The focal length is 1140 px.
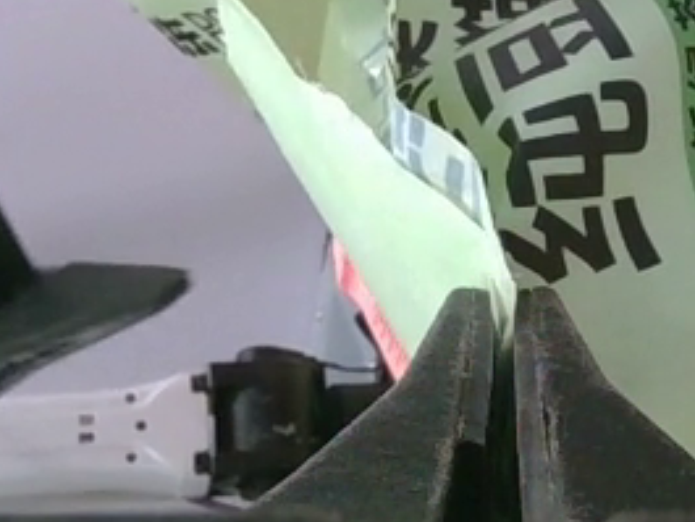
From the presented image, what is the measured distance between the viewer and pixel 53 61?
0.893m

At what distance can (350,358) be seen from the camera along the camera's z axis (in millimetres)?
946

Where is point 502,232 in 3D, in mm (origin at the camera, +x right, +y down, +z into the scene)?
(21, -4, 154)

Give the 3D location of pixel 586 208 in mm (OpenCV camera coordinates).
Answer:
(33, -7, 154)

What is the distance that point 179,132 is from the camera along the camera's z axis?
94.3 centimetres

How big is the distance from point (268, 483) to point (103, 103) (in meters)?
0.374

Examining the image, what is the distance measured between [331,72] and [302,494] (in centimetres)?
9.7

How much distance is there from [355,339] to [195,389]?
0.861 feet

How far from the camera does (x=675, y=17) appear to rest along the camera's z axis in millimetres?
165

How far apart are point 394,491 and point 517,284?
61 millimetres

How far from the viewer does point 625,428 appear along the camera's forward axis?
0.093m

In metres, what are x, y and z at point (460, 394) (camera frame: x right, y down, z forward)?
(0.010, 0.012, 0.103)

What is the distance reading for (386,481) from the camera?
0.084 m

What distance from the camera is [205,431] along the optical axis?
0.681 m

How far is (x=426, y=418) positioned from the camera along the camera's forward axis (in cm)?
9.8

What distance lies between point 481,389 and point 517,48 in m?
0.073

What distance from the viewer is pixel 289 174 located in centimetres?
98.2
